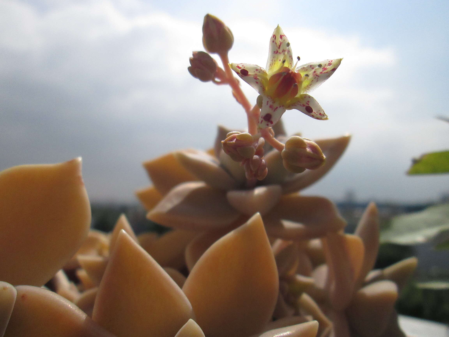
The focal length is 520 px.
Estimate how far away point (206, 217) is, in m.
0.11
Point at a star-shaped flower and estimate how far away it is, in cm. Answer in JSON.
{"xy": [285, 81], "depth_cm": 8.1}
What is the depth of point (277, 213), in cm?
11.4
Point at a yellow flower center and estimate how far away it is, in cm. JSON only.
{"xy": [284, 85], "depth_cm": 8.1}
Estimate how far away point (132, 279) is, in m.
0.08
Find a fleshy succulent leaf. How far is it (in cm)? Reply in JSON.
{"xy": [193, 208], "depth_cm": 11.0}
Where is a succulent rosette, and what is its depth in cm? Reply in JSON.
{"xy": [230, 197], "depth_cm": 10.9}
